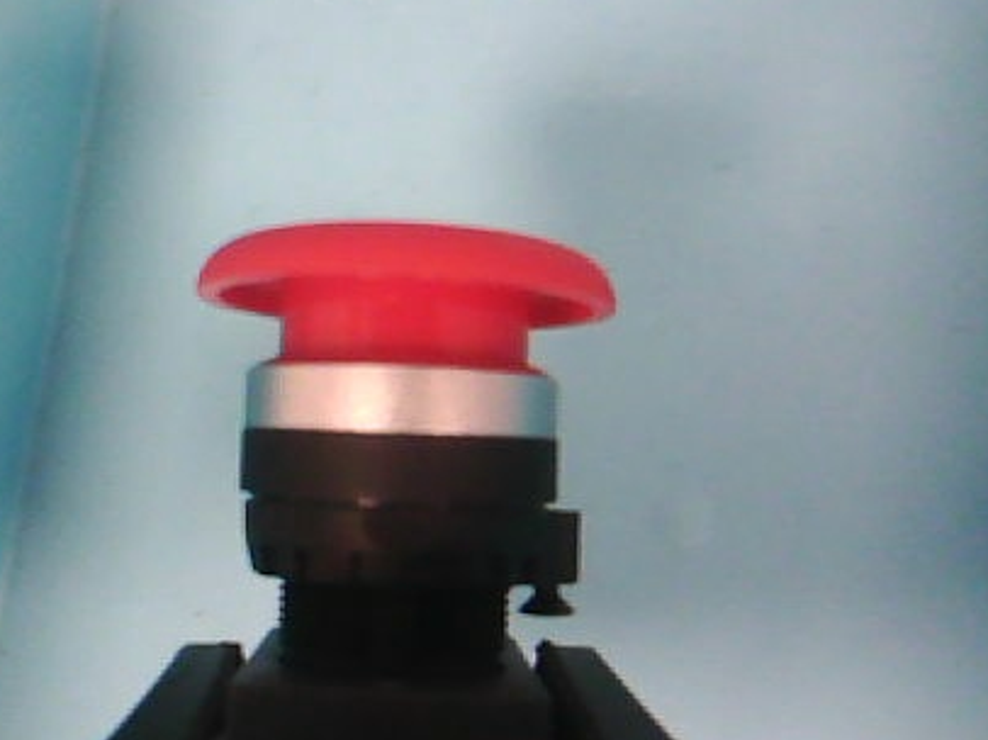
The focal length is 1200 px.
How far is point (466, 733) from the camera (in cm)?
9.5
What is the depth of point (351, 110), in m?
0.22
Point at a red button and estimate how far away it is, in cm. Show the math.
Position in the image: (361, 290)
Edges: (200, 284), (613, 302)
Size in pixels = √((613 - 200)² + (302 - 284)²) = 413 px
Actual size ≈ 4.1 cm
Depth = focal length · actual size / size in pixels = 1200 · 4.1 / 413 = 11.9 cm
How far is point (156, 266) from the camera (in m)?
0.22
